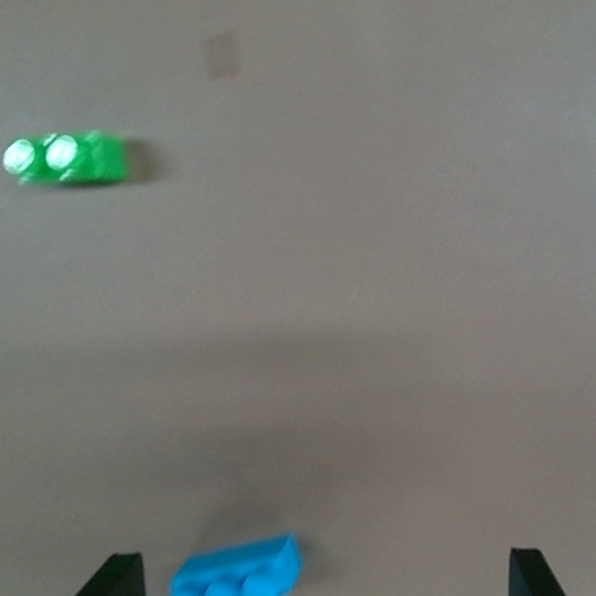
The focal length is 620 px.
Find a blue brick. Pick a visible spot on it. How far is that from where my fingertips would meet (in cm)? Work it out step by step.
Where the fingertips would meet: at (330, 562), depth ≈ 16.4 cm
Blue brick: at (234, 579), depth ≈ 47.4 cm
Ahead = object depth - fingertip depth = 47.4 - 16.4 = 31.0 cm
Right of the fingertips ≈ -9.4 cm
Down from the fingertips ≈ 13.1 cm
Distance = √(ahead² + right² + down²) = √(31.0² + (-9.4)² + 13.1²) = 34.9 cm
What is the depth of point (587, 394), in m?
0.464
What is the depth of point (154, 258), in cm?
48.3
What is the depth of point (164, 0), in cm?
44.6
